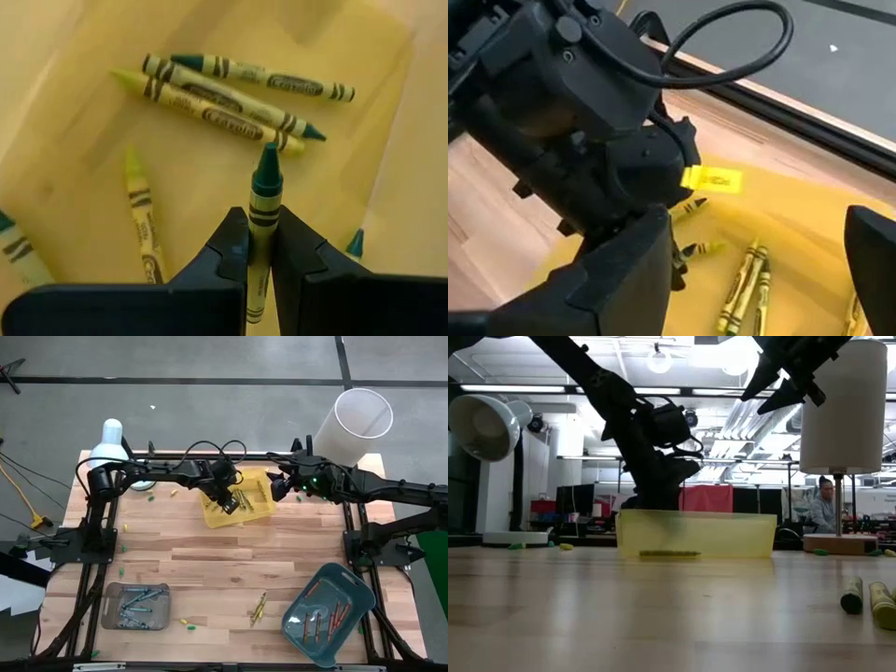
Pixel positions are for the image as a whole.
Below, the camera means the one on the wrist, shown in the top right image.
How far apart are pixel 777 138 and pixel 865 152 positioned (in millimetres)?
96

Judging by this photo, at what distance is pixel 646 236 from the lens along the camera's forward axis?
85 mm

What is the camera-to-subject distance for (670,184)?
0.886 ft

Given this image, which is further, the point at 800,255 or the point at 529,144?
the point at 800,255

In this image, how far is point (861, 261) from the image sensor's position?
91 mm

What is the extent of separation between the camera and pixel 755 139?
1.512 ft

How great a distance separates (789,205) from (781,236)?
33 millimetres

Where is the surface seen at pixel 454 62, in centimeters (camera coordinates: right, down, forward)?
(-10.5, -5.2, 21.7)

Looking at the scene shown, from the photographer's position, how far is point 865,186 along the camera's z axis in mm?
388

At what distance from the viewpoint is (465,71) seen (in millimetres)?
216

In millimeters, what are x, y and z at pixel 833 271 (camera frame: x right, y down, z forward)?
(139, 90, 352)

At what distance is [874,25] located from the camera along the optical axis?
1723 millimetres

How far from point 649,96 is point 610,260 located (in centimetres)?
16.2

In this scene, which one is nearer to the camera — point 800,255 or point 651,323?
point 651,323

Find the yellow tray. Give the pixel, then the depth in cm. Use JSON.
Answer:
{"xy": [796, 242], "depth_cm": 37.8}

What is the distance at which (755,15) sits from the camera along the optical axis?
1.99m

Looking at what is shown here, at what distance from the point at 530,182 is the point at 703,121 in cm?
26.8
